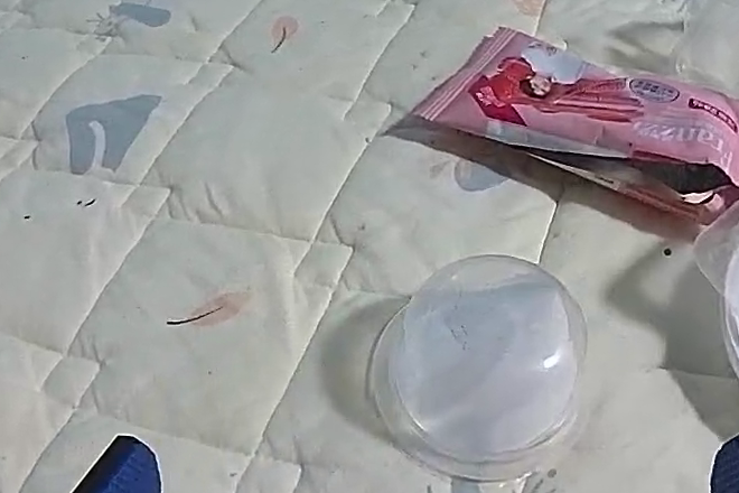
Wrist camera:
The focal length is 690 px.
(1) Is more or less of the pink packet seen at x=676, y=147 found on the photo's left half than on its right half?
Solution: Less
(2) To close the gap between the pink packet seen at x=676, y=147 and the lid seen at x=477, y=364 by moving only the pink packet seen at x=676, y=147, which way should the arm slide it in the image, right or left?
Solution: Left
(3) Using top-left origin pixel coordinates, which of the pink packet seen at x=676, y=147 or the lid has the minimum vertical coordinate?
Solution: The pink packet
